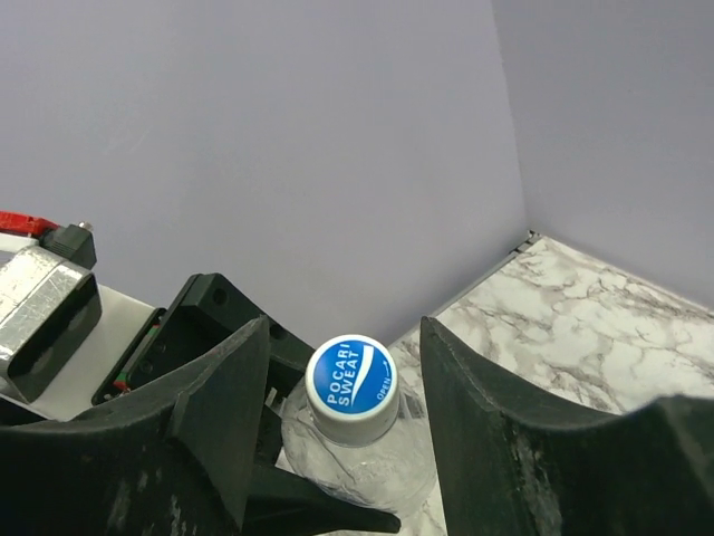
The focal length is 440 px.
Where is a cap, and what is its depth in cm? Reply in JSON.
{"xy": [350, 376], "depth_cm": 13.6}
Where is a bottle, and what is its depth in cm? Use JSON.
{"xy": [355, 424], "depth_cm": 13.1}
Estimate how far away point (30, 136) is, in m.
0.445
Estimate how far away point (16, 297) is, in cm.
13.7
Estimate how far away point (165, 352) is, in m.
0.186
